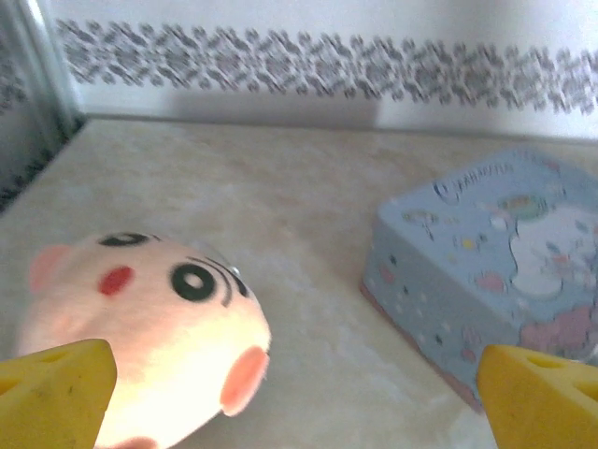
The tin at 495,271 lies at roughly 19.6 cm from the camera.
Between the point at 153,189 and the pink pig plush at 140,318, the object deeper in the scene is the point at 153,189.
Relative to the camera, the point at 515,139 is deeper than the point at 539,226 by 24.5 cm.
From the viewpoint of this photo, the point at 467,221 is 22.5 cm away.
The scene depth at the point at 177,356 is 15.0 cm.
